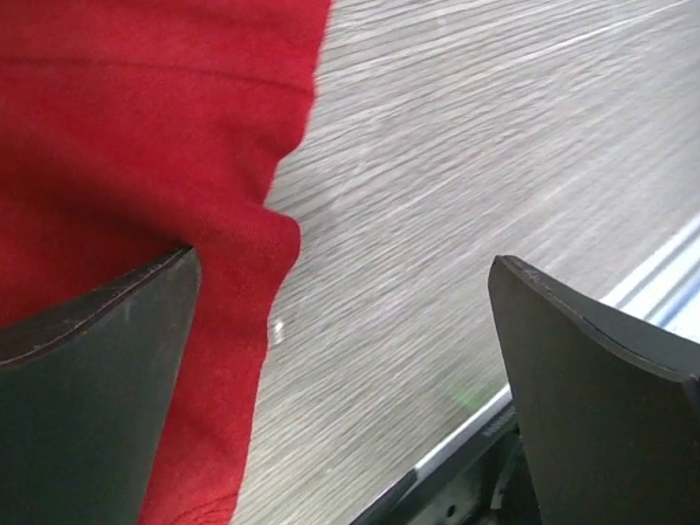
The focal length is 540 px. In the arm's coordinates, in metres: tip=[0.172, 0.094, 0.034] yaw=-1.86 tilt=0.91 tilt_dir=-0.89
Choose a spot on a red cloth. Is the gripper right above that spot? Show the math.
Red cloth: pixel (118, 32)
Where the gripper would land: (301, 255)
Error right in the picture ≈ -0.051 m
Error up in the picture ≈ 0.061 m
Picture right, in the arm's axes = (cos(yaw), sin(yaw)) = (cos(-1.86), sin(-1.86)) = (-0.285, -0.958)
Picture up, in the arm's axes = (-sin(yaw), cos(yaw)) = (0.958, -0.285)
Move = error right * picture right + error up * picture up = -0.051 * (-0.285, -0.958) + 0.061 * (0.958, -0.285) = (0.073, 0.031) m
Goal = tip + move = (0.172, 0.094) + (0.073, 0.031) = (0.245, 0.125) m
Length of the move = sqrt(0.073^2 + 0.031^2) = 0.079 m
Lined up (within 0.02 m)? 0.079 >= 0.02, so no
